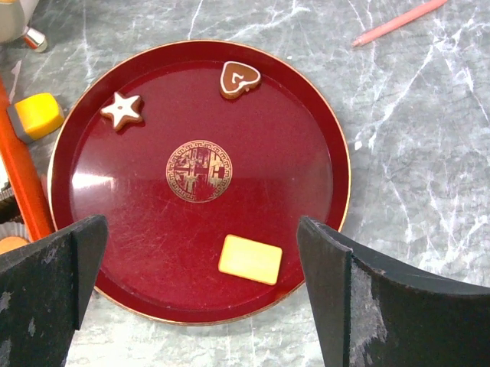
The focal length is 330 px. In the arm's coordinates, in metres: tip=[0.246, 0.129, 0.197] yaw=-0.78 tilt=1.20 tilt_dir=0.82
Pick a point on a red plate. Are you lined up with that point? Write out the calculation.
Red plate: at (269, 145)
Where the gripper would land if it went straight down: (222, 261)
Offset right in the picture ≈ 0.052 m
Offset up in the picture ≈ 0.123 m
Picture right, in the arm's axes = (cos(yaw), sin(yaw)) = (cos(-0.78), sin(-0.78)) = (0.711, -0.703)
Picture up, in the arm's axes = (-sin(yaw), cos(yaw)) = (0.703, 0.711)
Move = offset right × picture right + offset up × picture up = 0.052 × (0.711, -0.703) + 0.123 × (0.703, 0.711) = (0.123, 0.051) m
Goal = tip + move = (0.246, 0.129) + (0.123, 0.051) = (0.369, 0.180) m
Length of the move = √(0.123² + 0.051²) = 0.133 m
Lined up (within 0.02 m)? 0.133 ≥ 0.02, so no
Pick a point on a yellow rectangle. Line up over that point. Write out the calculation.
Yellow rectangle: at (249, 259)
Where the gripper would land if it went straight down: (222, 261)
Offset right in the picture ≈ 0.025 m
Offset up in the picture ≈ 0.001 m
Picture right, in the arm's axes = (cos(yaw), sin(yaw)) = (cos(-0.78), sin(-0.78)) = (0.711, -0.703)
Picture up, in the arm's axes = (-sin(yaw), cos(yaw)) = (0.703, 0.711)
Move = offset right × picture right + offset up × picture up = 0.025 × (0.711, -0.703) + 0.001 × (0.703, 0.711) = (0.018, -0.017) m
Goal = tip + move = (0.246, 0.129) + (0.018, -0.017) = (0.264, 0.112) m
Length of the move = √(0.018² + (-0.017)²) = 0.025 m
Lined up already (within 0.02 m)? 0.025 ≥ 0.02, so no
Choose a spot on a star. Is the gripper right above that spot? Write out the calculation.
Star: at (121, 111)
Where the gripper would land if it went straight down: (222, 261)
Offset right in the picture ≈ -0.112 m
Offset up in the picture ≈ 0.163 m
Picture right, in the arm's axes = (cos(yaw), sin(yaw)) = (cos(-0.78), sin(-0.78)) = (0.711, -0.703)
Picture up, in the arm's axes = (-sin(yaw), cos(yaw)) = (0.703, 0.711)
Move = offset right × picture right + offset up × picture up = -0.112 × (0.711, -0.703) + 0.163 × (0.703, 0.711) = (0.035, 0.195) m
Goal = tip + move = (0.246, 0.129) + (0.035, 0.195) = (0.281, 0.324) m
Length of the move = √(0.035² + 0.195²) = 0.198 m
Lined up (within 0.02 m)? 0.198 ≥ 0.02, so no
